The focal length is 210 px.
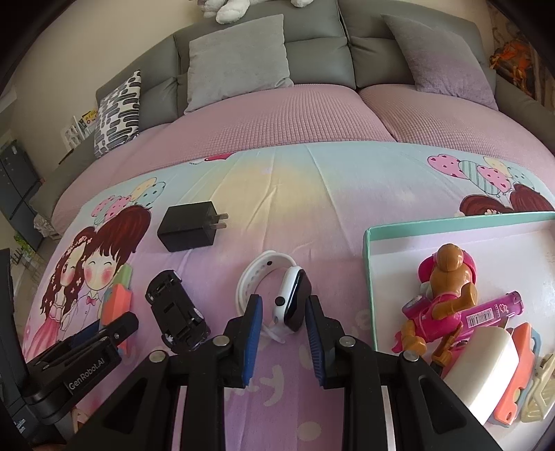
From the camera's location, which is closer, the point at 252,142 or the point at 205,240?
the point at 205,240

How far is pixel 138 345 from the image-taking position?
0.143 meters

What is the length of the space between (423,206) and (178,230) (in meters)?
0.229

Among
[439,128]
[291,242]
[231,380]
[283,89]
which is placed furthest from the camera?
[283,89]

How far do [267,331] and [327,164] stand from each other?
0.191m

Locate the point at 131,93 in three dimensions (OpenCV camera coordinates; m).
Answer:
(-0.718, -0.724, 0.630)

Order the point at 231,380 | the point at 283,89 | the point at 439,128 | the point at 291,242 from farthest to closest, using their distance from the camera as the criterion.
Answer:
the point at 283,89, the point at 439,128, the point at 291,242, the point at 231,380

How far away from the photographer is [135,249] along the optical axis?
21.1cm

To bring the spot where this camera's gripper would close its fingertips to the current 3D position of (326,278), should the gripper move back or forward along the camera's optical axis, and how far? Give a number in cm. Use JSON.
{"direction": "forward", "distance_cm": 2.2}

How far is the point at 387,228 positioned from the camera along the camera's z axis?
0.421 ft

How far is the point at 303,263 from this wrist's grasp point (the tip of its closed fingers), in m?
0.043

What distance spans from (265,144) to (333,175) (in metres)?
0.164

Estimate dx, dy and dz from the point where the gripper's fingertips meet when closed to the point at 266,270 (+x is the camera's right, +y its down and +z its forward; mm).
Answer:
(-12, -17, 32)

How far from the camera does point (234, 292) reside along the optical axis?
0.160 metres

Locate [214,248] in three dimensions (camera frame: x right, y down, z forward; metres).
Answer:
(-0.061, 0.003, 0.190)

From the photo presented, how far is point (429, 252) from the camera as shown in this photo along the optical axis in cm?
13.6

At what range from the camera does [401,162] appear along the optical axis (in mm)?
214

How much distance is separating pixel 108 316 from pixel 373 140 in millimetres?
433

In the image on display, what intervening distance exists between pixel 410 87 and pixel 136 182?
0.829 m

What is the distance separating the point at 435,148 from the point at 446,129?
5.42 inches

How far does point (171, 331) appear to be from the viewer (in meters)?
0.126

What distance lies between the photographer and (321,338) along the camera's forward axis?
8.2 cm

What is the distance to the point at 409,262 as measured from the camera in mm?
137

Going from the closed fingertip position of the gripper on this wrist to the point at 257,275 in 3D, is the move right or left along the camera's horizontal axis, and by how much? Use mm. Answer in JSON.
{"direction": "left", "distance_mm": 19}

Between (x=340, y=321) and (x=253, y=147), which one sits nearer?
(x=340, y=321)

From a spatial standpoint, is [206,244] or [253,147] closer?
[206,244]

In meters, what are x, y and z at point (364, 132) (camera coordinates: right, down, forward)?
(0.144, -0.195, 0.314)
